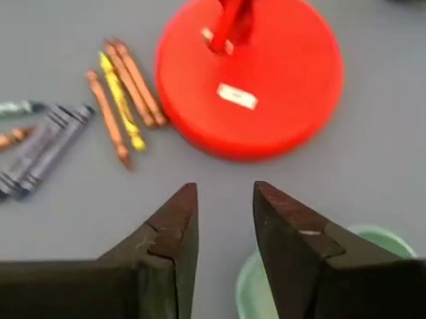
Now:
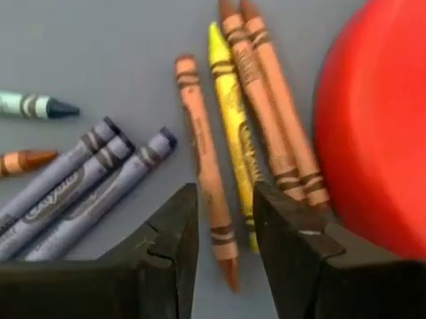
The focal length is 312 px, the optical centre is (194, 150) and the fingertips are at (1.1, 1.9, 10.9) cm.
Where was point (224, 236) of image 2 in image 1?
[118, 145]
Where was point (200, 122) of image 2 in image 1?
[101, 98]
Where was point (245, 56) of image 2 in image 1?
[118, 64]
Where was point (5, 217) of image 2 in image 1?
[18, 157]
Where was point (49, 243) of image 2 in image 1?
[41, 165]
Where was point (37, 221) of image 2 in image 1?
[33, 156]
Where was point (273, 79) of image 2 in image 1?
[133, 73]
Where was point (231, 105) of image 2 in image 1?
[114, 87]
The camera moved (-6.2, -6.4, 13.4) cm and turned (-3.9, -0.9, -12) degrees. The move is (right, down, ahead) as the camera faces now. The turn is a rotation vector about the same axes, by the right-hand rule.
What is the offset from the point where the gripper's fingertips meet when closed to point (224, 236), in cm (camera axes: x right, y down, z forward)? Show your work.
Match in image 1: (118, 145)
Lens distortion: small
Corrected for the turn = (118, 145) rotated by (3.9, 0.9, 12) degrees = (128, 109)
Shift in y = 109 − 236 = -127 px
Pixels from centre = 109 − 150 = -41 px
Depth = (focal length × move down − pixels from centre × move ahead) ÷ shift = (312 × (-6.4) − (-41) × 13.4) ÷ (-127) = (-1996.8 − (-549.4)) ÷ (-127) = -1447.4 ÷ (-127) = 11.4 cm
Right of the camera = (x − centre x) × depth ÷ focal length = (224 − 194) × 11.4 ÷ 312 = 1.1 cm
Down from the camera = (y − centre y) × depth ÷ focal length = (236 − 150) × 11.4 ÷ 312 = 3.1 cm
From the fingertips = (right, down, depth) − fingertips = (1.1, 3.1, 11.4) − (1.1, 1.9, 10.9) = (0.0, 1.2, 0.5) cm
Between the fingers? maybe
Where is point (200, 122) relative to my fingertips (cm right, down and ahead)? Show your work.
Match in image 1: (101, 98)
Lens distortion: small
Corrected for the turn = (101, 98) rotated by (3.9, 0.9, 12) degrees = (120, 58)
Shift in x = 120 − 200 = -80 px
Pixels from centre = 120 − 194 = -74 px
Depth = (focal length × move right − pixels from centre × move ahead) ÷ shift = (312 × (-6.2) − (-74) × 13.4) ÷ (-80) = (-1934.4 − (-991.6)) ÷ (-80) = -942.8 ÷ (-80) = 11.8 cm
Right of the camera = (x − centre x) × depth ÷ focal length = (200 − 194) × 11.8 ÷ 312 = 0.2 cm
Down from the camera = (y − centre y) × depth ÷ focal length = (122 − 150) × 11.8 ÷ 312 = -1.1 cm
From the fingertips = (right, down, depth) − fingertips = (0.2, -1.1, 11.8) − (1.1, 1.9, 10.9) = (-0.9, -3.0, 0.9) cm
Between the fingers? no
